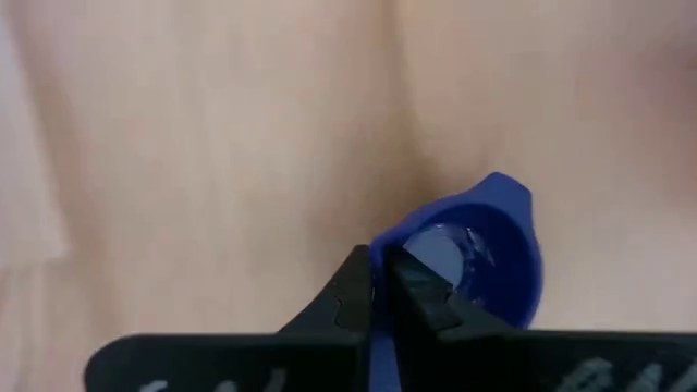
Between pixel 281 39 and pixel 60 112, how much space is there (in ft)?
0.272

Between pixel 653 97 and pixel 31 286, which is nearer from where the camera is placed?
pixel 653 97

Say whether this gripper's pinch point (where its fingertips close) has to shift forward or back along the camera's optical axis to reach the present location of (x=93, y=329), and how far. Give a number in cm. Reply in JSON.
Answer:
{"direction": "forward", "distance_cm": 2.4}

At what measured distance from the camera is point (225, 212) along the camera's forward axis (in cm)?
12.3

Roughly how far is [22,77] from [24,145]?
0.077 ft

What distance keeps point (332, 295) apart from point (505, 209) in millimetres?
64

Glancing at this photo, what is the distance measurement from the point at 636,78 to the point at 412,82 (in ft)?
0.224

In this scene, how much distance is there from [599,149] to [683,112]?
26 mm

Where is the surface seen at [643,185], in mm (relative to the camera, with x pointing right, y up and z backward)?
(94, 4, -111)

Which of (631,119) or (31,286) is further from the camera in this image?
(31,286)

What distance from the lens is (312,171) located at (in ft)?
0.391

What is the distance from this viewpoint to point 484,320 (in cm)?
6.4

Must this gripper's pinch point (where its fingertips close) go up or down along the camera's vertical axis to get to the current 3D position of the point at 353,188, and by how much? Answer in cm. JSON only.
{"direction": "up", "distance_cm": 2.2}

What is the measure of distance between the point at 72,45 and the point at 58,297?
92 mm

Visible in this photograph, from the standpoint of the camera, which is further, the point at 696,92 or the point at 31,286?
the point at 31,286

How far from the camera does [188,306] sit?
0.128 metres

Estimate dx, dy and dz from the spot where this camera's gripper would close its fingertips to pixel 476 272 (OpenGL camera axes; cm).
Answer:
(3.3, -0.6, -0.9)

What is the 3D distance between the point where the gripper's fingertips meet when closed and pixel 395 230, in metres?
0.010

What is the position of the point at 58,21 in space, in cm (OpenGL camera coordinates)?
(-9.8, 6.0, -12.0)

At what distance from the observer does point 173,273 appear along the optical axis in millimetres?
127

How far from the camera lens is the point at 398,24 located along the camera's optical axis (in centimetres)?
11.1

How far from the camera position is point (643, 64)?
4.22 inches

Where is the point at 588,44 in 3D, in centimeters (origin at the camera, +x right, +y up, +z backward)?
(7.4, 4.8, -10.8)

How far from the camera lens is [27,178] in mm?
128

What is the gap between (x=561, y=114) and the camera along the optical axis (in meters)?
0.111
